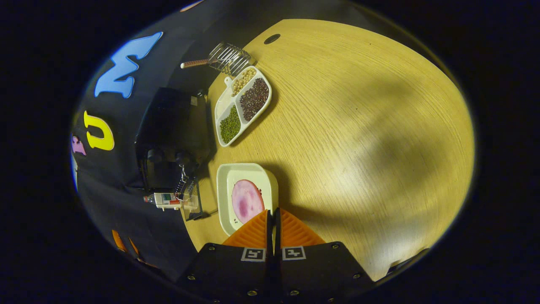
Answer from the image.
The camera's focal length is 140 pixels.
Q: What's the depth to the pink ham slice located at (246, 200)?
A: 0.187 m
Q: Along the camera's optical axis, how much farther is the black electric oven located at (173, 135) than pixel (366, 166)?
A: 0.126 m
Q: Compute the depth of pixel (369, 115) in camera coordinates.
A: 0.101 m
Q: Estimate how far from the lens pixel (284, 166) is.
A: 0.168 m
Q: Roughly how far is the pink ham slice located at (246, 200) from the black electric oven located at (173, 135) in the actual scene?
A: 0.214 m
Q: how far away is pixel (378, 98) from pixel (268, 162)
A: 0.166 m
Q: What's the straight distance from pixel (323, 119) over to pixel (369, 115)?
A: 0.052 m
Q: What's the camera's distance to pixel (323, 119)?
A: 0.136 m
